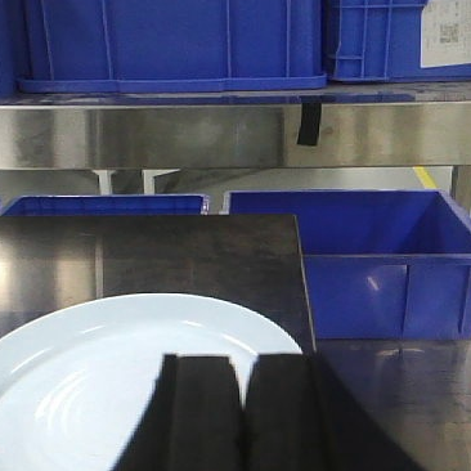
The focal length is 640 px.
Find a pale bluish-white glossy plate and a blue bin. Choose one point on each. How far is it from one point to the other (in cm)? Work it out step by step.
Pale bluish-white glossy plate: pixel (40, 415), depth ≈ 34.1 cm
Blue bin: pixel (134, 14), depth ≈ 72.3 cm
Offset across the image ≈ 34.1 cm
Depth offset = 72.3 − 34.1 = 38.2 cm
Distance = √(offset across the image² + depth offset²) = √(34.1² + 38.2²) = 51.2 cm
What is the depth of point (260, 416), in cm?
9.8
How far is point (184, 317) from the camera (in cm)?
41.4
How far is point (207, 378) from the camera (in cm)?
10.6
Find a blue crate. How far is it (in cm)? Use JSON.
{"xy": [395, 260], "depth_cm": 114.3}
